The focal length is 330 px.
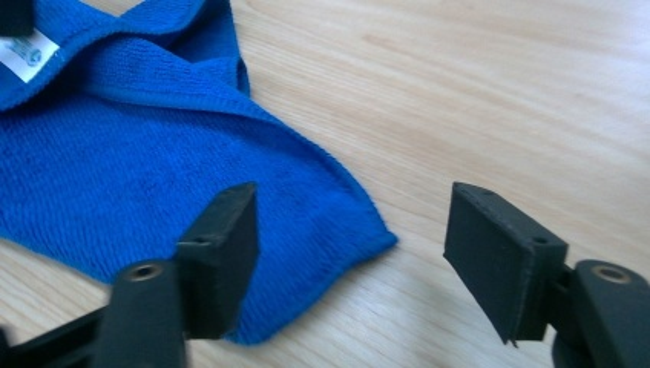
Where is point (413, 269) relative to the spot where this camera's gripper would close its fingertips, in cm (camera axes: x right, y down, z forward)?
(2.5, 2.6, 1.3)

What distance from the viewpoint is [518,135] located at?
6.09 inches

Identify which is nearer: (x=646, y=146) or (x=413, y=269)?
(x=413, y=269)

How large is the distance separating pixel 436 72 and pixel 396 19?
5.4 cm

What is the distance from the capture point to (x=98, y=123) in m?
0.17

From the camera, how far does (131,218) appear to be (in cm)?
13.0

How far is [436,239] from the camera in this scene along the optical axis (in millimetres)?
130

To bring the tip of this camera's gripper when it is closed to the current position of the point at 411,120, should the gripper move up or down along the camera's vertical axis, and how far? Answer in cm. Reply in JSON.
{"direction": "up", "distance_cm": 3.8}

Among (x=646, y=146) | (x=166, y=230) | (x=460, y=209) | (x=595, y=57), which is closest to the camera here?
(x=460, y=209)

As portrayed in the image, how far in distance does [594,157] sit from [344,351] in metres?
0.14

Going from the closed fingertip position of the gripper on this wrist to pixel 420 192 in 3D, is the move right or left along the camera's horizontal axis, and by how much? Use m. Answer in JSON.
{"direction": "right", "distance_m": 0.032}

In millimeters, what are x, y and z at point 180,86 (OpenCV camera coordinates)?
(-69, -47, 160)

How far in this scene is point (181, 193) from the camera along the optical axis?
0.451 feet

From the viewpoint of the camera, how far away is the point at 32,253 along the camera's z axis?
0.451 feet

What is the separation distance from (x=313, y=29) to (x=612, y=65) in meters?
0.17

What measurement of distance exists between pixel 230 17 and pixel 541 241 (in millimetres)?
208

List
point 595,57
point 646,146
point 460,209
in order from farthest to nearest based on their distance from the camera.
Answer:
point 595,57
point 646,146
point 460,209

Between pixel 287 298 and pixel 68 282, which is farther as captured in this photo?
pixel 68 282

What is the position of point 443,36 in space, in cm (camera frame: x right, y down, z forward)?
(7.1, -8.8, 19.7)

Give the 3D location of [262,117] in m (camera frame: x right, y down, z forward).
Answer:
(-0.027, -0.029, 0.144)

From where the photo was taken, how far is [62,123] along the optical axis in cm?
16.6

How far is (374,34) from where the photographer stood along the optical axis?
0.20 m

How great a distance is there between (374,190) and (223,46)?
0.13 m

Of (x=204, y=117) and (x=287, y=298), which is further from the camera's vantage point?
(x=204, y=117)

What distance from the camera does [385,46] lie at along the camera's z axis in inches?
7.66

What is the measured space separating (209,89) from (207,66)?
2.6cm

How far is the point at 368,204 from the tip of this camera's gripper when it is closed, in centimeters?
2.2
